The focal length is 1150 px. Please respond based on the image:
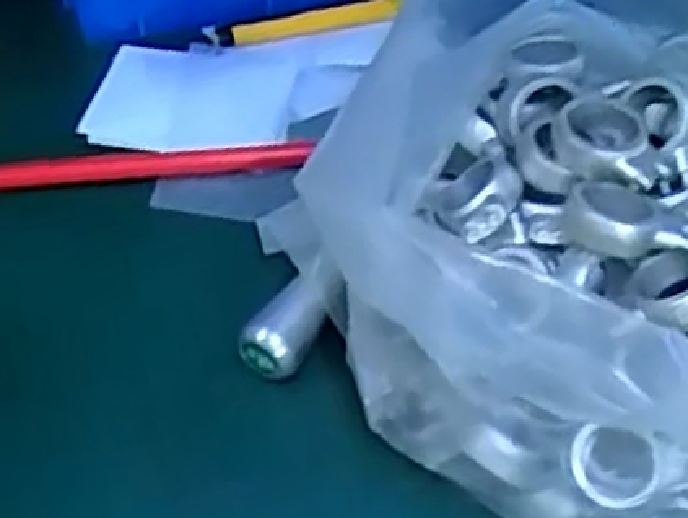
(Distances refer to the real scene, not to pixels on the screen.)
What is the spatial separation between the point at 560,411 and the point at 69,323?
176 mm

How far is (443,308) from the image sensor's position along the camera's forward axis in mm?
325

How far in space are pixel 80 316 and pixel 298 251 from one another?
0.08 metres

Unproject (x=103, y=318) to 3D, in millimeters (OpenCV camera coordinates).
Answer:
(-84, 21, 397)

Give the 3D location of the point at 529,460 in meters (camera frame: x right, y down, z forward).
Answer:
(0.052, 0.056, 0.324)

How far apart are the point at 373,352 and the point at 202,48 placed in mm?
174

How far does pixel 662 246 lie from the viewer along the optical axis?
12.17 inches

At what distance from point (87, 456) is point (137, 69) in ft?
0.58

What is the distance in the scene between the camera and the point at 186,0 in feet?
1.58

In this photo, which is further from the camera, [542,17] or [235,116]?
[235,116]

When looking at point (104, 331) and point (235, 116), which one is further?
point (235, 116)

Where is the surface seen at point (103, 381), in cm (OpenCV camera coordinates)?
(-8.0, 4.0, 37.8)

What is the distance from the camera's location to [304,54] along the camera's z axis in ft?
1.54

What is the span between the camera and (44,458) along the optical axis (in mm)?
364

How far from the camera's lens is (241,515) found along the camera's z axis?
0.35 m

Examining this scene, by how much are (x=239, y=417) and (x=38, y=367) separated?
0.238ft

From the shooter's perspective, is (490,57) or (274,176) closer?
(490,57)

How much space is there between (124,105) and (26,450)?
0.15m

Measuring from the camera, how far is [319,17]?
1.590ft

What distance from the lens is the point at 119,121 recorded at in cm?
45.6

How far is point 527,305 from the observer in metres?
0.32
